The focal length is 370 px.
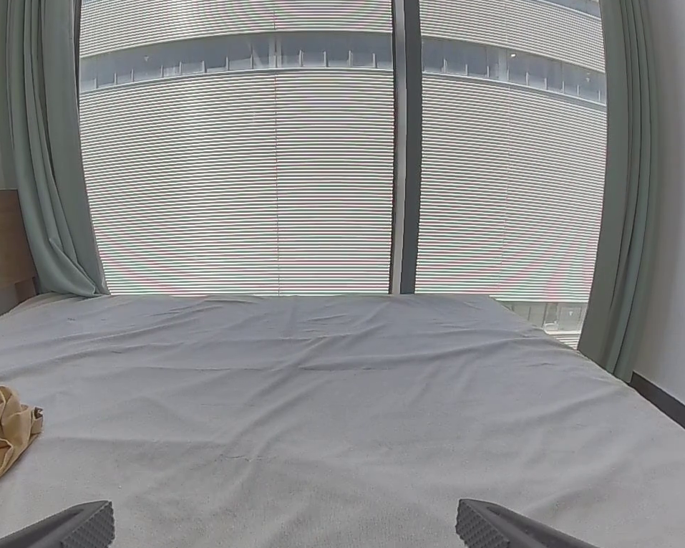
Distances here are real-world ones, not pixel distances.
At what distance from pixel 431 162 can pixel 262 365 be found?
3.543ft

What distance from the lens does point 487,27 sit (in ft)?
4.637

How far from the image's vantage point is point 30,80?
107.8cm

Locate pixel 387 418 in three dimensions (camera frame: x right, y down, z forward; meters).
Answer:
(0.083, 0.248, 0.618)

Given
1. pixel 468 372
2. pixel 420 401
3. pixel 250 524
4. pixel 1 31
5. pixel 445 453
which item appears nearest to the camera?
pixel 250 524

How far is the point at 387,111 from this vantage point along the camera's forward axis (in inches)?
60.72

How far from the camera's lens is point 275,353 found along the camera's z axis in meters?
0.869

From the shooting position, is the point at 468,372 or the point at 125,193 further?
the point at 125,193

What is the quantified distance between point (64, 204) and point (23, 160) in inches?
10.10

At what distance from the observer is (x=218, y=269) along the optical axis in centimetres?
152.7

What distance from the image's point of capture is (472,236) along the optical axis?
1.548 m

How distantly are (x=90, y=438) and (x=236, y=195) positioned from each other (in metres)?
1.177

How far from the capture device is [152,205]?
142.7 centimetres

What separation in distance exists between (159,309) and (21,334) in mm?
471

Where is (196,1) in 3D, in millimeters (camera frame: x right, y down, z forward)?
(-570, -1178, 1321)

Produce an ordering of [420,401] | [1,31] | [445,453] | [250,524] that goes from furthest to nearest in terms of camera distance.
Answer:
[1,31] > [420,401] > [445,453] > [250,524]

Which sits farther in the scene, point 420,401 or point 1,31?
point 1,31

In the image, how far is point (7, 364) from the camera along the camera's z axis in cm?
66.4

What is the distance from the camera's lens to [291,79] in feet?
4.757

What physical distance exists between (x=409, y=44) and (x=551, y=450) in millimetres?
1432

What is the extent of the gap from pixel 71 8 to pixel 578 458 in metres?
2.123

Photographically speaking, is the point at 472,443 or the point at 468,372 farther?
the point at 468,372

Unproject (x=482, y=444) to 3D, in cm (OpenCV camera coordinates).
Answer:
(23.3, 26.5, 54.8)
